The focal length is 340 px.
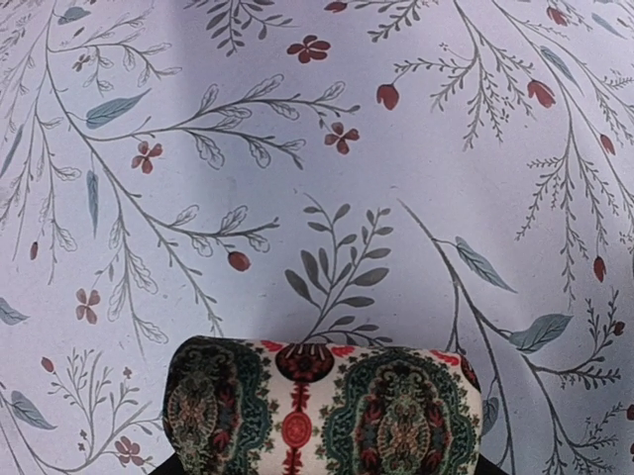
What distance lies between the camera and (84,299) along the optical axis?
107 millimetres

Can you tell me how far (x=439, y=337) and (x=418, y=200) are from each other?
4.6 centimetres

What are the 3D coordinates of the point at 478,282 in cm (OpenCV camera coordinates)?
(5.4, 1.6, 10.5)

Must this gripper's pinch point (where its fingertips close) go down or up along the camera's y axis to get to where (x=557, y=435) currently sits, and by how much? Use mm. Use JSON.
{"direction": "down", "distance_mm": 24}

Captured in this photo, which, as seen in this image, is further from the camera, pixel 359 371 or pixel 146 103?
pixel 146 103

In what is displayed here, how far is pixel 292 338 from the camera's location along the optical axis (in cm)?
10.3

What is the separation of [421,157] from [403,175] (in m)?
0.010

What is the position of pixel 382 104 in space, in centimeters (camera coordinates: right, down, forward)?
(2.4, -4.9, 12.0)

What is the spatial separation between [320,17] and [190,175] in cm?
9.2

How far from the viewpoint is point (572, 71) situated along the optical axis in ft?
0.406

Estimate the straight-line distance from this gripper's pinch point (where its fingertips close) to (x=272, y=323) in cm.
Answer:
3.1

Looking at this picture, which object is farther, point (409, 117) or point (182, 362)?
point (409, 117)

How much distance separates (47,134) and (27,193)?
31 mm

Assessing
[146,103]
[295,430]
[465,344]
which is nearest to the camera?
[295,430]

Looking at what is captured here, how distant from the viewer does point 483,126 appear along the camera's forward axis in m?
0.117

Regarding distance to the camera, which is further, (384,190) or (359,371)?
(384,190)

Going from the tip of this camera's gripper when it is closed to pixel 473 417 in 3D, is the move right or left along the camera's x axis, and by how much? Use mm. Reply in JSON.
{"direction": "right", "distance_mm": 29}

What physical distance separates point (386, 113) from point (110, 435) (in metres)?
0.162

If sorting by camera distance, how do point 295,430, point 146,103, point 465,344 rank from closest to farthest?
1. point 295,430
2. point 465,344
3. point 146,103

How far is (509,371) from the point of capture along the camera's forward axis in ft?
0.319

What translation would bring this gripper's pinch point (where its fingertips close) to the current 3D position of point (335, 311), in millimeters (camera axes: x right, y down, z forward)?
(4, -28, 11)

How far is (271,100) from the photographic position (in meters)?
0.122

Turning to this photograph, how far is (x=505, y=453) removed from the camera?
90mm

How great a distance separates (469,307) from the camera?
10.3 centimetres

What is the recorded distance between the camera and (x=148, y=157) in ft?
0.388

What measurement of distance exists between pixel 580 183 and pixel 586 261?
0.033m

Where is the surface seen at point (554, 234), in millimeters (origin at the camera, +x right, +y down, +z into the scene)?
(89, 0, 107)
